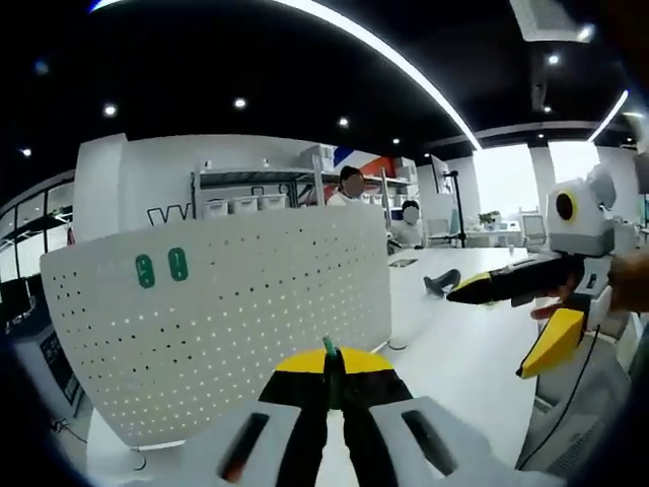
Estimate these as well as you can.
- Distance of the surface at (374, 264) from camera < 90 centimetres? Return a boolean.
- true
- What distance is the surface at (225, 305) from the camera at? A rough figure will do. Don't use digits.
- twenty-eight centimetres
- How far does the surface at (176, 183) sit from the surface at (253, 278)? A rough figure will do. Don't use digits.
- two hundred sixty-two centimetres
- Please tell me the depth of the surface at (273, 268) as seen from the camera. A rough figure will do. Don't use digits.
- thirty-three centimetres
- Between the surface at (273, 268) and the surface at (178, 279), what's the distance? A rough figure will do. Don't use digits.
- fifteen centimetres
- Need to know the nearer one: the surface at (178, 279) or the surface at (176, 183).
- the surface at (178, 279)
- Need depth of the surface at (189, 360) from the camera. A rough figure will do. Don't use digits.
- twenty-four centimetres
